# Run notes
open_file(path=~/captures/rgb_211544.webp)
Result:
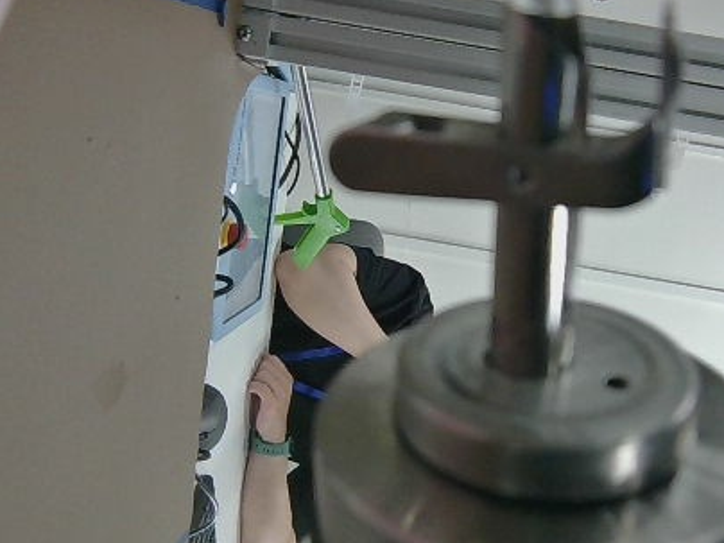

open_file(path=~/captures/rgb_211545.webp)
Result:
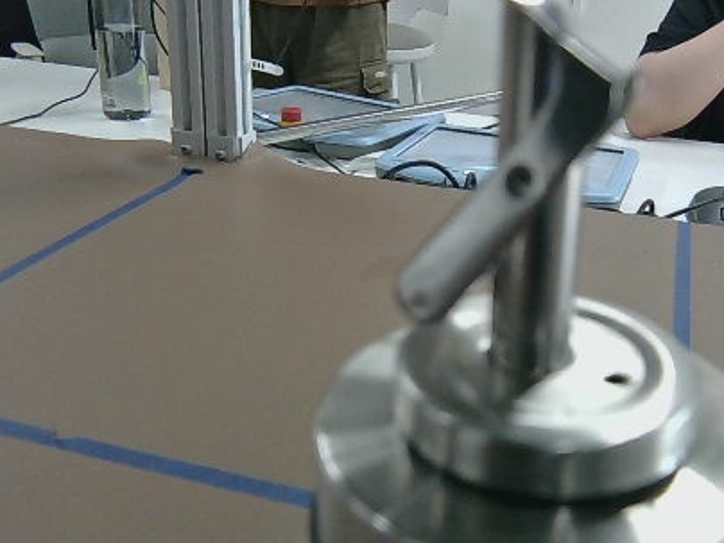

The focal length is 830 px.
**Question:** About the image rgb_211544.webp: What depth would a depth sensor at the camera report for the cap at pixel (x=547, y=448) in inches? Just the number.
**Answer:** 5.3

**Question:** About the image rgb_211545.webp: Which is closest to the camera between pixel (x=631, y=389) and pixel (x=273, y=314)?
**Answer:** pixel (x=631, y=389)

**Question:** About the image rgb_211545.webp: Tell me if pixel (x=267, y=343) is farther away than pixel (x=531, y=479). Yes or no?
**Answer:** Yes.

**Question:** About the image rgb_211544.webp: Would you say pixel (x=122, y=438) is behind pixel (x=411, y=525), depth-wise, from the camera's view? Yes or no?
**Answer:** Yes.

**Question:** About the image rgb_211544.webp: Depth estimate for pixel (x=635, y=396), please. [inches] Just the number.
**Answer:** 5.7

